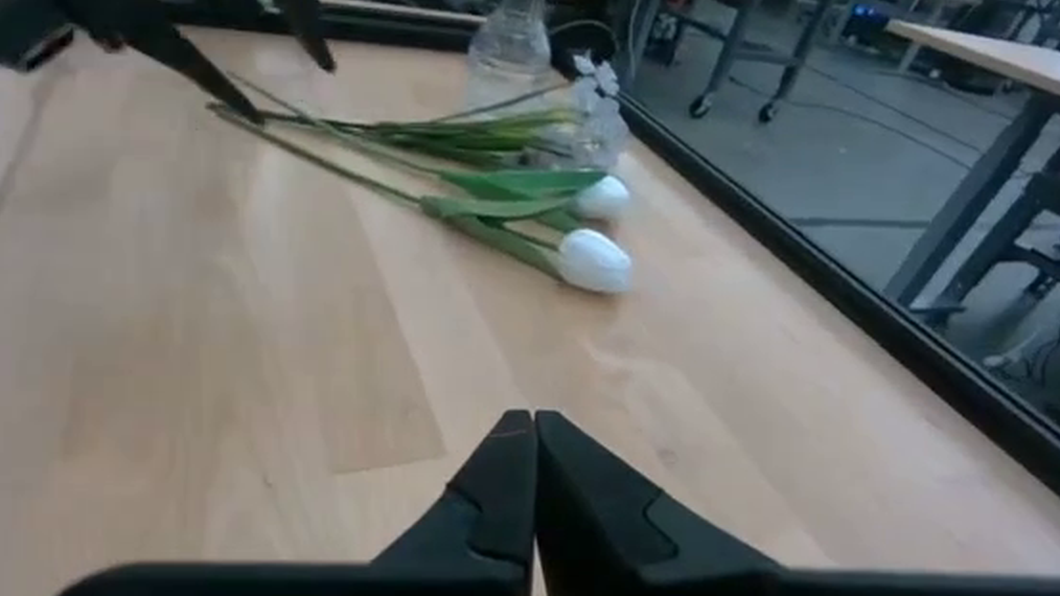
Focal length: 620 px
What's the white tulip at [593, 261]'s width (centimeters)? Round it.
4cm
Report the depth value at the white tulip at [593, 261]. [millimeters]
356mm
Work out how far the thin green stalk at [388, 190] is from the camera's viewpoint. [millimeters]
418mm
